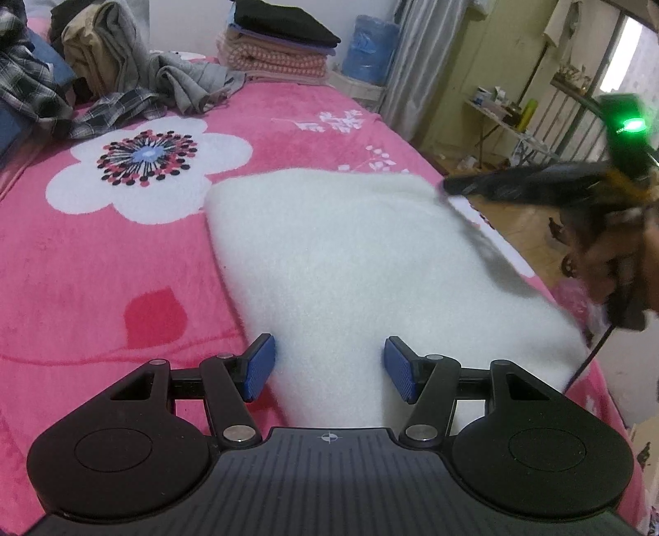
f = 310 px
Question: I'd like the distance from the camera to the point at x=487, y=212.
Answer: roughly 161.9 centimetres

Question: Estimate the camera's range to the point at x=212, y=397.
Answer: roughly 7.5 centimetres

Question: I need the actual distance from the white garment @ x=350, y=268 to the point at x=212, y=397, not the on-screen one.
Answer: roughly 12.4 centimetres

Question: i need the depth for the point at x=469, y=165
Answer: roughly 195.1 centimetres

Question: What's the camera depth reading for the white garment @ x=350, y=268?
Answer: roughly 18.5 centimetres

Question: Can you measure the point at x=385, y=295 to the point at x=81, y=378?
Answer: roughly 20.1 centimetres

